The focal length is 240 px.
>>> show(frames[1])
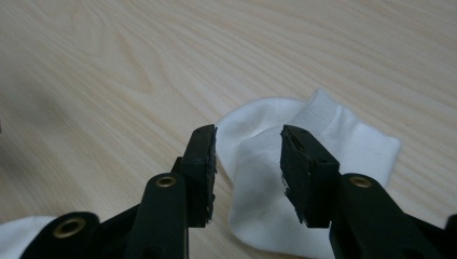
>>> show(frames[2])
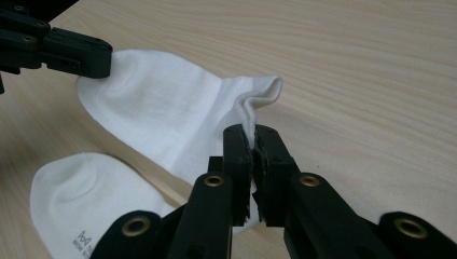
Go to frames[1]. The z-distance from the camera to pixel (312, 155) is 7.1 centimeters.
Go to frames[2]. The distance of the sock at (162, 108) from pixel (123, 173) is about 6.2 centimeters.
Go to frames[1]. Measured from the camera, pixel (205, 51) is 18.2 centimeters away.
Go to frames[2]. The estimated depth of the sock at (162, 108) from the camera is 18.0 centimeters.
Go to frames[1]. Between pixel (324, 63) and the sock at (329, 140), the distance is 7.2 centimeters.
